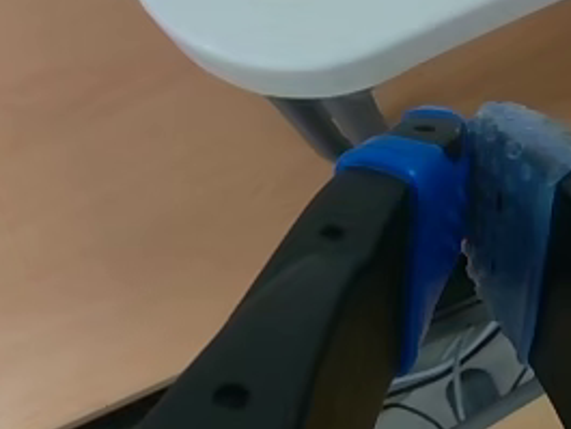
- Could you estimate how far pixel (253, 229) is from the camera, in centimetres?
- 49.2 centimetres
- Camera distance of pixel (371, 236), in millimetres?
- 93 millimetres
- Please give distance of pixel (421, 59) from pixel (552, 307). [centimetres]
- 16.3 centimetres
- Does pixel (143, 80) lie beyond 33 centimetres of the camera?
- yes
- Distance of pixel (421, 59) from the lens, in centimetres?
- 25.5 centimetres
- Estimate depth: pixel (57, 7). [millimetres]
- 540 millimetres
